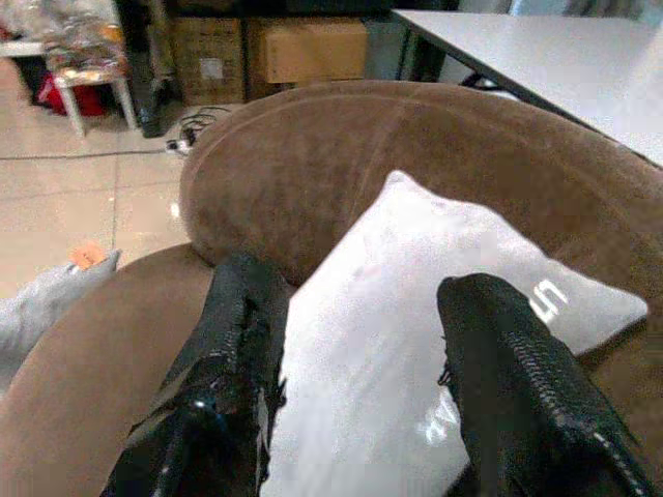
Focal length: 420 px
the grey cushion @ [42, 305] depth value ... 67.8 cm
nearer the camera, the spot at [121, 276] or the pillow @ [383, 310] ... The pillow @ [383, 310]
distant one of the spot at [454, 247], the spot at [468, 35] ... The spot at [468, 35]
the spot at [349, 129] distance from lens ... 59.6 cm
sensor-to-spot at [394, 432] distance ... 32.7 cm
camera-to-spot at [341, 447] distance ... 33.6 cm
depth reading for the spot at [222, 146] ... 63.8 cm
